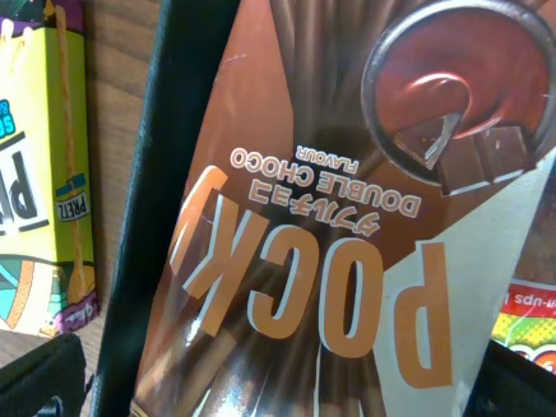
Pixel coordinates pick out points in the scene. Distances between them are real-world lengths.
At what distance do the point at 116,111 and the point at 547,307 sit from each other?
0.570 feet

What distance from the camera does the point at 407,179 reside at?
3.32 inches

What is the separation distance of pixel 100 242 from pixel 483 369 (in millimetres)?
165

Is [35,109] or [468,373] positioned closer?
[468,373]

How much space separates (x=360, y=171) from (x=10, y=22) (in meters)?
0.161

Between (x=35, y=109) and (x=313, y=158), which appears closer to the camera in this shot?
(x=313, y=158)

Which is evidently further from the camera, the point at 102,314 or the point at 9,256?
the point at 102,314

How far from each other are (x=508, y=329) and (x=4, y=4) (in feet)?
0.701

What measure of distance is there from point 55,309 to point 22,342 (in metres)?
0.066

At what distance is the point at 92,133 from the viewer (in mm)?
186

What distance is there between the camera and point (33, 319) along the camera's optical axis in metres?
0.176

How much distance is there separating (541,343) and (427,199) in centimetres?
6.5

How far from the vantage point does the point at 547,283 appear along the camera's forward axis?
113 millimetres

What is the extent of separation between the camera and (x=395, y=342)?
0.264 ft

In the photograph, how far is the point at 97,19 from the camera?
0.587 feet

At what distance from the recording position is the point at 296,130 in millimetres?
87

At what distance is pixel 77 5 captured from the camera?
0.571ft

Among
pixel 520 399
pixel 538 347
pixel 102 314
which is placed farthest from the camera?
pixel 102 314

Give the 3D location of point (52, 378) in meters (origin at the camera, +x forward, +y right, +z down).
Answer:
(0.079, -0.045, 0.034)

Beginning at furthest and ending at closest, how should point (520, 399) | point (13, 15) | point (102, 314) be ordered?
point (102, 314) > point (13, 15) > point (520, 399)

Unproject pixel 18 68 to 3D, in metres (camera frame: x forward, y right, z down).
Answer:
(0.163, -0.105, -0.057)

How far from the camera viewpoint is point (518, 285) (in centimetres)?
11.4

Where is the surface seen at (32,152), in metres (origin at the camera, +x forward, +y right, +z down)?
(0.165, -0.101, -0.023)
